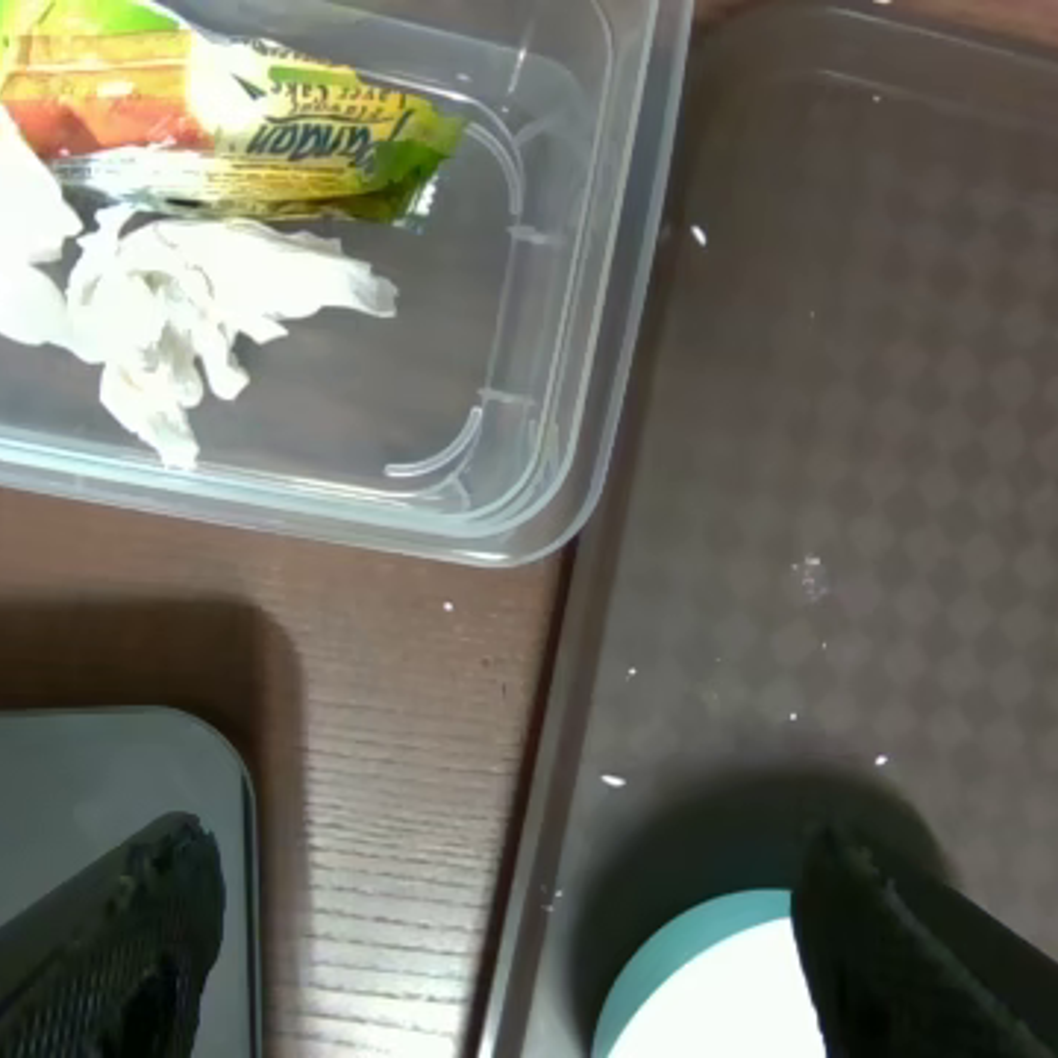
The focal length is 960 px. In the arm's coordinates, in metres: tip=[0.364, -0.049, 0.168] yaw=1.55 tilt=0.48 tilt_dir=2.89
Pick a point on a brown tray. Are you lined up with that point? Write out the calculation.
Brown tray: at (1003, 601)
Going straight down, the gripper lands at: (424, 655)
Gap right in the image ≈ 0.174 m
Gap up in the image ≈ 0.017 m
Image right, in the arm's axes = (cos(yaw), sin(yaw)) = (cos(1.55), sin(1.55)) = (0.021, 1.000)
Image up, in the arm's axes = (-sin(yaw), cos(yaw)) = (-1.000, 0.021)
Move = gap right × image right + gap up × image up = 0.174 × (0.021, 1.000) + 0.017 × (-1.000, 0.021) = (-0.013, 0.174) m
New position = tip + move = (0.364, -0.049) + (-0.013, 0.174) = (0.351, 0.125) m
Length of the move = √((-0.013)² + 0.174²) = 0.174 m
Lined up (within 0.02 m)? 0.174 ≥ 0.02, so no
